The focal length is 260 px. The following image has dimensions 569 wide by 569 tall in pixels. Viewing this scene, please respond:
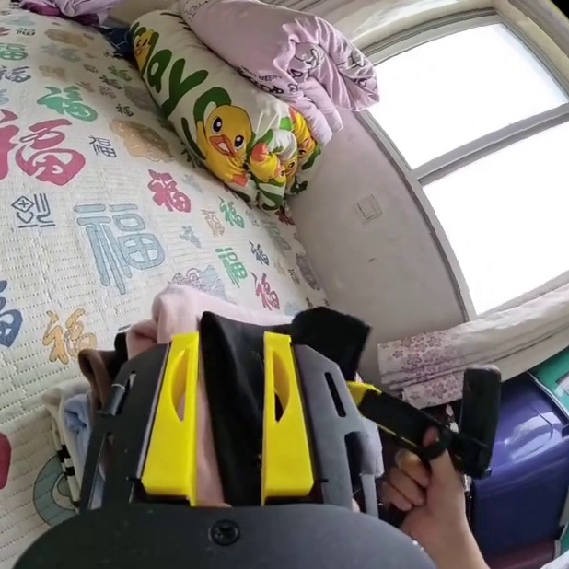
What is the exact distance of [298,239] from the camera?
1.18 m

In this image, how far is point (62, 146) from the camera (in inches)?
12.79

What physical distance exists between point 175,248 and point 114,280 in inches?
6.53

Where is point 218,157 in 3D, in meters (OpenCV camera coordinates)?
(-0.172, -0.367, 0.686)

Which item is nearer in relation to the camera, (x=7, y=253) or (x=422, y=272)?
(x=7, y=253)

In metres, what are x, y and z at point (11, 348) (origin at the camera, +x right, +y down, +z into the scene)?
(-0.277, 0.054, 0.160)

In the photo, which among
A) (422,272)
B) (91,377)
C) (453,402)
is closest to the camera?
(91,377)

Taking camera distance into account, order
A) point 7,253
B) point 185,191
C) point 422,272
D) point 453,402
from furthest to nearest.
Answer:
point 422,272, point 453,402, point 185,191, point 7,253

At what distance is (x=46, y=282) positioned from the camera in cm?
22.5

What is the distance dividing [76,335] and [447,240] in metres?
1.23

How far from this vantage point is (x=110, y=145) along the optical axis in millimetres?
438

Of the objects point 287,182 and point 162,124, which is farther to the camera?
point 287,182

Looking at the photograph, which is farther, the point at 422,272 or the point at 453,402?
the point at 422,272

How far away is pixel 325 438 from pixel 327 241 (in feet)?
3.73

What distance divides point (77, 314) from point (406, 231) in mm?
1136

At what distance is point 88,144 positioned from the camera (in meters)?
0.39

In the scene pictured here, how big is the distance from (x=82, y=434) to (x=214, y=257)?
18.15 inches

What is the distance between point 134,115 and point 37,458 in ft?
2.68

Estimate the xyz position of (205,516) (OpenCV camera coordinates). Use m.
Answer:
(-0.015, 0.049, 0.039)

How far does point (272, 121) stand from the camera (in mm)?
631

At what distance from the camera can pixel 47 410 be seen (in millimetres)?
166

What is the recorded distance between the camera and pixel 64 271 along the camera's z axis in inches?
9.96

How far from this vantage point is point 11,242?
199 mm
